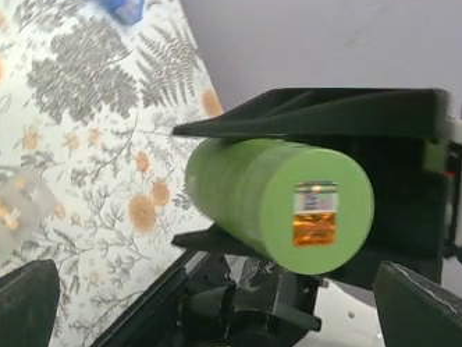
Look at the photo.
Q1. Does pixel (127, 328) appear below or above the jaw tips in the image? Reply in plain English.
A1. In the image, pixel (127, 328) is below the jaw tips.

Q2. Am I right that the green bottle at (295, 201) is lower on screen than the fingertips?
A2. No.

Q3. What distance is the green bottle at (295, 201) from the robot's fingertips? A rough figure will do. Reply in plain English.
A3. The gap between the jaw tips and the green bottle at (295, 201) is about 7 cm.

